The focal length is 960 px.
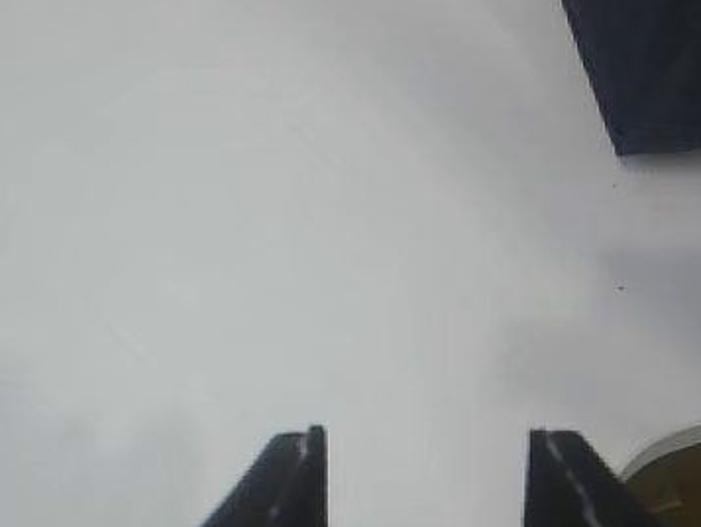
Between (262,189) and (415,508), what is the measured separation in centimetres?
17.1

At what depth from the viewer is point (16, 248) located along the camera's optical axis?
459mm

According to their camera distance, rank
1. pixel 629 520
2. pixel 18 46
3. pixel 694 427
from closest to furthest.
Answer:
pixel 629 520 → pixel 694 427 → pixel 18 46

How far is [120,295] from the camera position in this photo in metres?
0.436

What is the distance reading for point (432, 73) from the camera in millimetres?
484

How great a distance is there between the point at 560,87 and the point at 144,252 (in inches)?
8.39

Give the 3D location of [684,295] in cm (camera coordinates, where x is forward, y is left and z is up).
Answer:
(39.4, -13.8, -1.3)

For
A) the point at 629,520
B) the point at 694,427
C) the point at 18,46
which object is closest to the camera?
the point at 629,520

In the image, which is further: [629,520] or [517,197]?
[517,197]

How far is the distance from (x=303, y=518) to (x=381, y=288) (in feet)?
1.055

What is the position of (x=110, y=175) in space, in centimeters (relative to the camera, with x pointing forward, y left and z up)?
(47.5, 11.5, 4.2)

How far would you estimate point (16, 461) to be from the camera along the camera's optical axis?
1.309 feet

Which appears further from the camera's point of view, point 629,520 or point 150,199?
point 150,199

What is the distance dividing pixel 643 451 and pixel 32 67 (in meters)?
0.367

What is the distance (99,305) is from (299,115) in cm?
13.4

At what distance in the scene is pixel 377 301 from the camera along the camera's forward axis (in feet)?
1.361

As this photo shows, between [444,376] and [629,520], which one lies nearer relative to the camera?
[629,520]

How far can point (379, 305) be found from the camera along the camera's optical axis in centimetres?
41.3

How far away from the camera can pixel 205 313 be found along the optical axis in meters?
0.425

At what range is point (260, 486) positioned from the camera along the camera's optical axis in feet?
0.330

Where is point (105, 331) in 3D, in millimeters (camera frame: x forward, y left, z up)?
(427, 106, -29)

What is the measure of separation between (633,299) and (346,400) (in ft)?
0.413

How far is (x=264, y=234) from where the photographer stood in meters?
0.443
